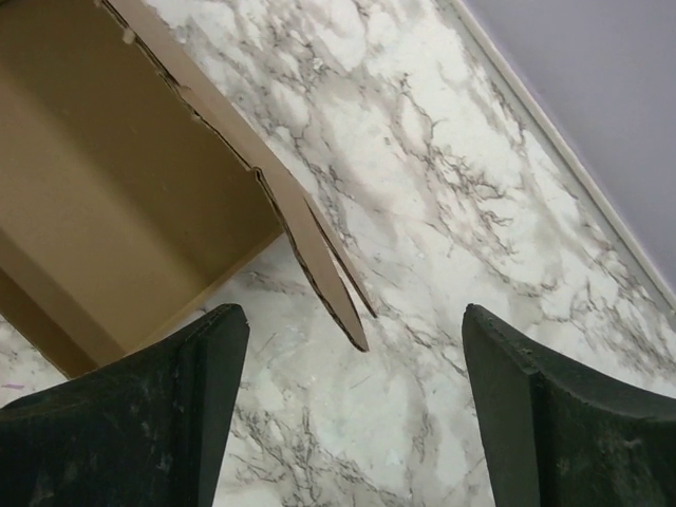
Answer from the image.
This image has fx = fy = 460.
Question: What depth would a depth sensor at the camera report for pixel 264,279? Use m. Roughly is fine. Tell me briefly.
Answer: In camera coordinates, pixel 264,279 has a depth of 0.37 meters.

Question: I need to know: is pixel 41,97 over 0.2 meters from the camera? Yes or no?
Answer: Yes.

Question: So how far away from us is pixel 474,286 in this picture? Use m. Roughly is fine. Answer in a sentence.
Answer: In this image, the depth of pixel 474,286 is roughly 0.41 meters.

Question: Quick one: pixel 407,92 or pixel 74,78, which is farther out from the camera? Answer in a sentence.
Answer: Given pixel 74,78 and pixel 407,92, the farther one from the lens is pixel 407,92.

Question: Quick one: depth of pixel 311,362? Use m. Roughly is fine. Answer in a sentence.
Answer: The distance between the camera and pixel 311,362 comes out to 0.37 meters.

